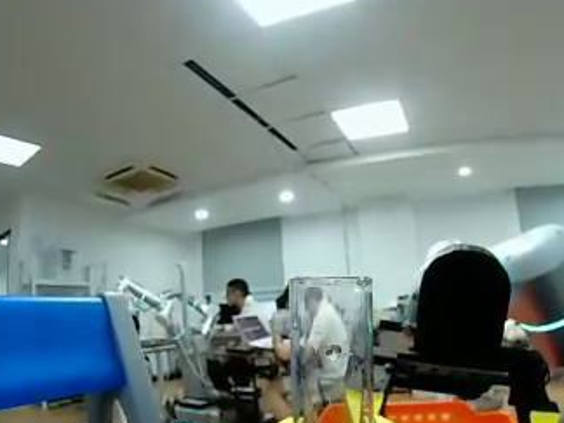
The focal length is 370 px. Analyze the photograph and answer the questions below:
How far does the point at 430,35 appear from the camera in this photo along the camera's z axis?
2.09m

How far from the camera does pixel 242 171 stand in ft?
14.19

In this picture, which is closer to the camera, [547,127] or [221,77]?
[221,77]

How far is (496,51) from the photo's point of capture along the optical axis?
2.13 metres

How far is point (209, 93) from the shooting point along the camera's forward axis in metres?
2.74

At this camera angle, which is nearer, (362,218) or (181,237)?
(362,218)

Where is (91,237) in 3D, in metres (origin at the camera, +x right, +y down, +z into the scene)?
(-2.670, 0.248, 4.686)

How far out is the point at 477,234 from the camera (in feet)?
15.56

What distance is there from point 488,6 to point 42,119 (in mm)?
3342

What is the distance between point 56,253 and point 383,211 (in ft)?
14.89

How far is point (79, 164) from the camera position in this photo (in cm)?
356.6

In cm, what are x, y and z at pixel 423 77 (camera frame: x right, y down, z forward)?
(103.2, -106.9, 256.4)

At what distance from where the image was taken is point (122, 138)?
126.46 inches

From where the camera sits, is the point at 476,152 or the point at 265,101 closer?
the point at 265,101

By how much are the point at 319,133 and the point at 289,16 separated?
66.99 inches

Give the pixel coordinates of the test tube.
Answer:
(331,352)

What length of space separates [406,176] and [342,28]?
2676 millimetres

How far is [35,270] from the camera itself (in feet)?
12.43
